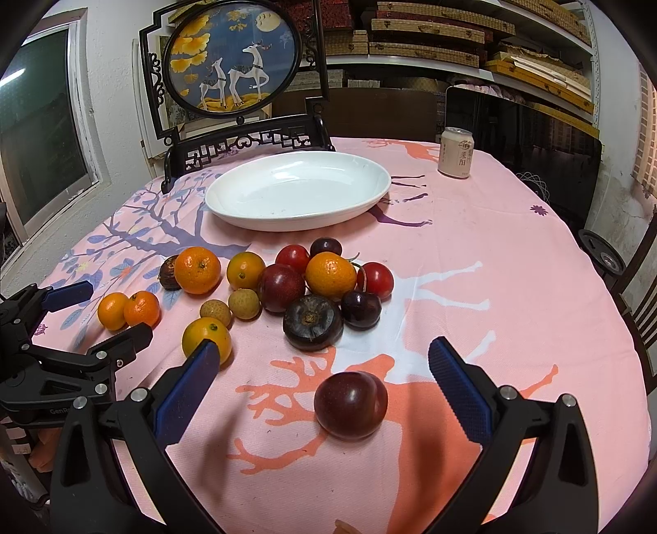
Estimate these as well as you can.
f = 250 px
What depth does the camera see the dark red plum near (351, 404) at? No need to be exact.
Its depth is about 0.11 m.
Could you work out the distance between the point at (292, 67) and the dark red plum near (351, 404)? No need to be exact.
Around 0.59 m.
Quick one: depth of the point at (350, 292)? No need to be exact.
Around 0.18 m.
the depth at the point at (338, 313)? No need to be exact.
Close to 0.17 m.
The point at (158, 396) from the point at (456, 399), distance? No need to be exact.
Straight line: 0.11 m.
Determine the distance from the point at (380, 134) to the point at (338, 313). No need to be exact.
I get 1.15 m.
